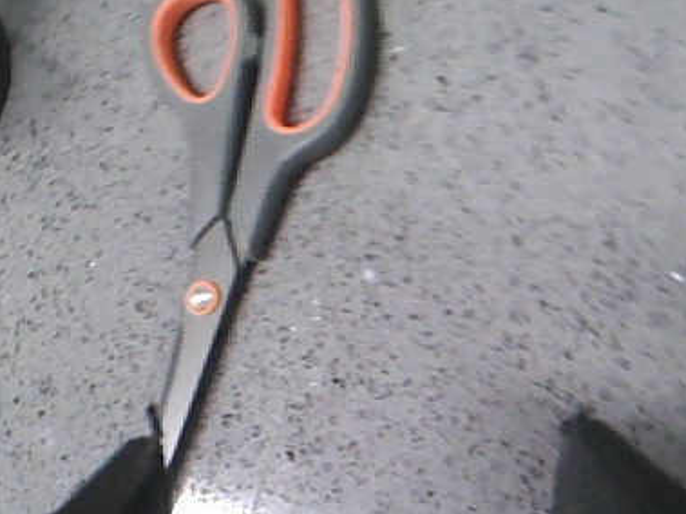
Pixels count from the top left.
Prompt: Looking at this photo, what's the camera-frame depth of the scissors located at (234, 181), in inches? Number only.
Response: 10.8

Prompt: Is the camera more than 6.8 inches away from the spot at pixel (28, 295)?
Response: Yes.

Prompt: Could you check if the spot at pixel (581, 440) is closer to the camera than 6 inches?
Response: Yes.

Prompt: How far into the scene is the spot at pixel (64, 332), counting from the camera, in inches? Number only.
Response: 11.3

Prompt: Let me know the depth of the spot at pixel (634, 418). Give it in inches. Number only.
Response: 8.9

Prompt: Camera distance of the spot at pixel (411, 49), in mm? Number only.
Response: 275

